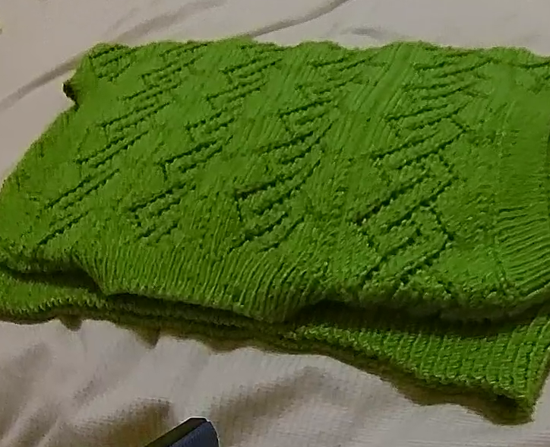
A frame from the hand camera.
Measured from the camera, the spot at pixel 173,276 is 27.7 cm away.
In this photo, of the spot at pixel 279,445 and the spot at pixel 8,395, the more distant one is the spot at pixel 8,395.
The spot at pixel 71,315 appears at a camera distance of 30.9 cm.
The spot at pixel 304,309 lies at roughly 26.0 cm from the camera.
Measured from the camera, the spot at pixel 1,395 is 28.4 cm away.
